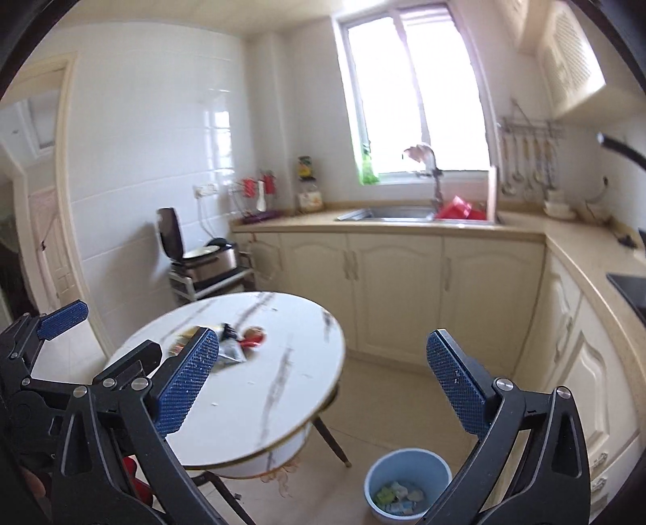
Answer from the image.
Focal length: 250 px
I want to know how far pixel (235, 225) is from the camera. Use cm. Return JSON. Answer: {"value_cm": 145.3}
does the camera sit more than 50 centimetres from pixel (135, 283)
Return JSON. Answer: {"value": true}
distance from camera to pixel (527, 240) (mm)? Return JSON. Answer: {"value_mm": 617}
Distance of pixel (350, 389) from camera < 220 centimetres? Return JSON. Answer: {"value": true}
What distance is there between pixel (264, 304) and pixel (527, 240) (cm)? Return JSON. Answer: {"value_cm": 85.3}
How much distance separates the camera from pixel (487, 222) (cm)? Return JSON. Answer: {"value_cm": 76.8}
